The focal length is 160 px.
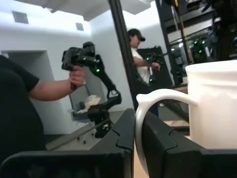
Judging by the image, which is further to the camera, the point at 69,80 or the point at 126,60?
the point at 69,80

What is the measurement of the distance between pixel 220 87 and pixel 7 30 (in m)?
4.467

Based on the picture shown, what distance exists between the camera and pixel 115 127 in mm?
77

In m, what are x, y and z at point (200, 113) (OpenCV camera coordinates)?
(0.060, 0.018, 0.115)

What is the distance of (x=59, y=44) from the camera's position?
14.821 feet

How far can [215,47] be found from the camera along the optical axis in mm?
576

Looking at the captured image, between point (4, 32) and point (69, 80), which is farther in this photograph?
point (4, 32)

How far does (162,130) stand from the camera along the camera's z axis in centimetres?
7.5

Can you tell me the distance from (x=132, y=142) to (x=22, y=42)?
4480 millimetres

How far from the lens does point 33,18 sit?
13.380ft

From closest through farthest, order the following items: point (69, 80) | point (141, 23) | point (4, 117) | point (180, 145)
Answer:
point (180, 145), point (4, 117), point (69, 80), point (141, 23)

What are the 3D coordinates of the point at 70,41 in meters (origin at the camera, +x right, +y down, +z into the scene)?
(-1.410, -1.389, 4.800)

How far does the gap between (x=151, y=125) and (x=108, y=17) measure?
542.5 cm

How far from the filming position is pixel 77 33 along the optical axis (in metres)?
5.060

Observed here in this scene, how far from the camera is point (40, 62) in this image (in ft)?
13.903

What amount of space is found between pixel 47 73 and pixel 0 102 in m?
3.911

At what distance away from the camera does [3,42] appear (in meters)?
3.505

